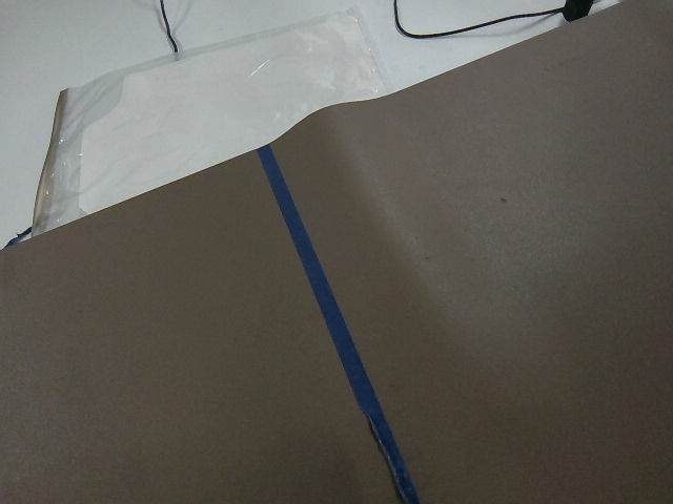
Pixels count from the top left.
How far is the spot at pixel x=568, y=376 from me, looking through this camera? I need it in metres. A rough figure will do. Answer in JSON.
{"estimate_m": 0.24}
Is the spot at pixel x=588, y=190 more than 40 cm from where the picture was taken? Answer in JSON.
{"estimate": false}
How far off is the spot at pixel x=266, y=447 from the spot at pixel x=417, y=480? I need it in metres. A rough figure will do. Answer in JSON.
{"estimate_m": 0.08}
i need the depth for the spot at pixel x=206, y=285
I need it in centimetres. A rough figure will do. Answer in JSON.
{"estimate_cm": 30}
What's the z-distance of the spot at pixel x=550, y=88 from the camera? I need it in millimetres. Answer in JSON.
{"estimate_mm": 331}
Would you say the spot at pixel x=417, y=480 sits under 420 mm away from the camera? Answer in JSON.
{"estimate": true}
